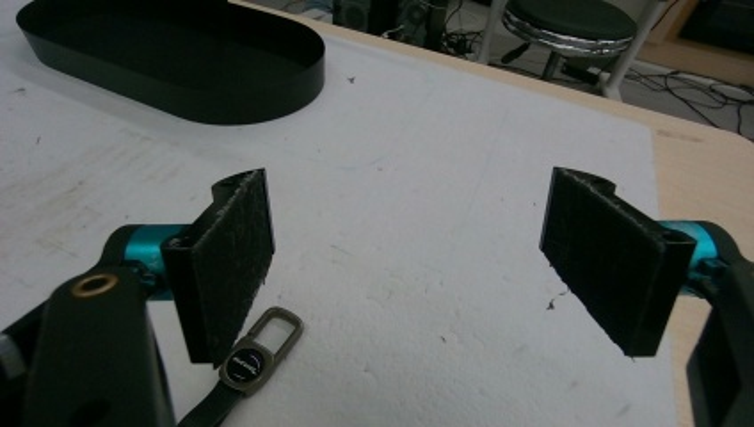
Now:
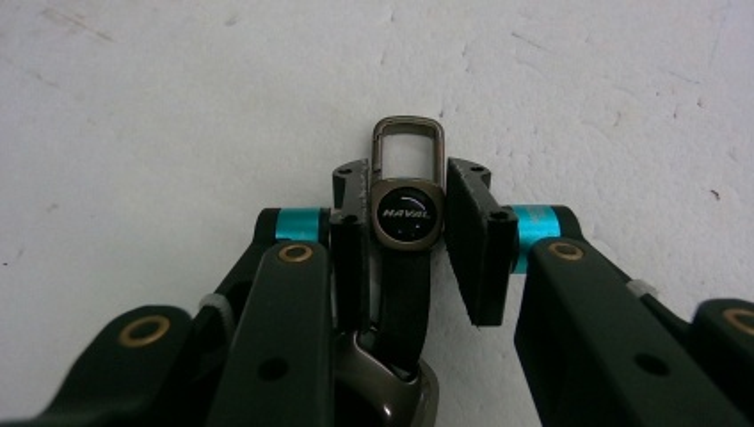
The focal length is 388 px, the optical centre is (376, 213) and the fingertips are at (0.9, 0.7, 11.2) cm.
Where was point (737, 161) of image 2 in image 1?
[459, 318]
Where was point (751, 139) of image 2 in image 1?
[468, 304]
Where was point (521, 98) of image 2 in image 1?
[331, 284]
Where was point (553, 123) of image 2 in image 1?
[349, 299]
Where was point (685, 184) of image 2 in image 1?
[426, 333]
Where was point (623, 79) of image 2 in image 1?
[396, 270]
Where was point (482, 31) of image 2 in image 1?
[313, 244]
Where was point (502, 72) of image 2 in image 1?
[321, 268]
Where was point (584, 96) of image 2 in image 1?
[370, 282]
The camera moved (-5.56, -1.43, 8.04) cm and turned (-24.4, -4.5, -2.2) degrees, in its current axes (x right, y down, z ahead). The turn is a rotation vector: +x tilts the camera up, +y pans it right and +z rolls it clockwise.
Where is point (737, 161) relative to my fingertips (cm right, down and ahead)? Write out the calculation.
In image 1: (459, 318)
Lens distortion: small
Corrected for the turn = (459, 318) rotated by (24.4, 4.5, 2.2) degrees = (489, 154)
Parallax in x = 489 - 737 = -248 px
Pixels from centre = 489 - 376 = 113 px
Depth = (focal length × move right - pixels from centre × move ahead) / parallax = (388 × (-5.56) - 113 × 8.04) / (-248) = (-2157.28 - 908.52) / (-248) = -3065.8 / (-248) = 12.4 cm
Right of the camera = (x - centre x) × depth / focal length = (737 - 376) × 12.4 / 388 = 11.5 cm
Down from the camera = (y - centre y) × depth / focal length = (161 - 213) × 12.4 / 388 = -1.7 cm
From the fingertips = (right, down, depth) - fingertips = (11.5, -1.7, 12.4) - (0.9, 0.7, 11.2) = (10.6, -2.4, 1.2) cm
Between the fingers? no
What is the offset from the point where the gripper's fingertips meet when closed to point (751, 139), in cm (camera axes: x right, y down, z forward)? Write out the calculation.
In image 1: (468, 304)
Lens distortion: small
Corrected for the turn = (468, 304) rotated by (24.4, 4.5, 2.2) degrees = (500, 140)
Parallax in x = 500 - 751 = -251 px
Pixels from centre = 500 - 376 = 124 px
Depth = (focal length × move right - pixels from centre × move ahead) / parallax = (388 × (-5.56) - 124 × 8.04) / (-251) = (-2157.28 - 996.96) / (-251) = -3154.24 / (-251) = 12.6 cm
Right of the camera = (x - centre x) × depth / focal length = (751 - 376) × 12.6 / 388 = 12.2 cm
Down from the camera = (y - centre y) × depth / focal length = (139 - 213) × 12.6 / 388 = -2.4 cm
From the fingertips = (right, down, depth) - fingertips = (12.2, -2.4, 12.6) - (0.9, 0.7, 11.2) = (11.3, -3.1, 1.4) cm
Between the fingers? no
